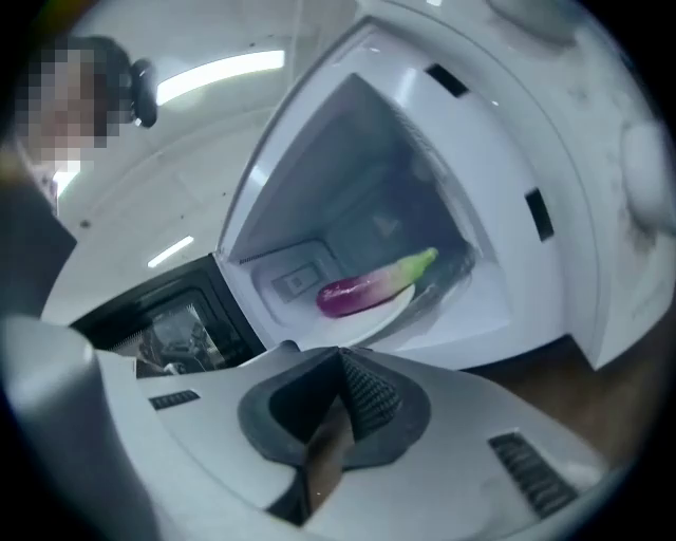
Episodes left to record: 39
Prompt: distance from the purple eggplant at (x=372, y=283) to the white plate at (x=365, y=320)? [inches] Reply in plain English.
Response: Roughly 1.5 in in a straight line.

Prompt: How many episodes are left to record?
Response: There are 39 episodes left to record.

Prompt: Report the depth value at the purple eggplant at (x=372, y=283). [inches] Reply in plain English.
Response: Close to 6.4 in.

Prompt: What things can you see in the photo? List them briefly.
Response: Eggplant, white plate, open microwave-like appliance, gripper, ceiling lights, part of a person

Prompt: Along the viewing direction, how far away is the white plate at (x=365, y=320)? [inches] Reply in plain English.
Response: Estimated at 6.1 in.

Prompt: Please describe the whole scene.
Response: A wide-angle camera on a gripper looks into an open white appliance that resembles a microwave, where a purple and green eggplant lies on a white plate. The appliance's door, with a dark window, hangs open on the left. Behind it are a white ceiling with bright strip lights and part of a person whose face is pixelated.

Prompt: Taking the surface at (x=264, y=347) as the closer one, how much farther is the surface at (x=217, y=216)? [inches] Reply in plain English.
Response: Around 116.7 in deeper.

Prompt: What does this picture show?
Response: It shows a gripper in front of an open, microwave-like appliance with a purple and green eggplant on a white plate inside.

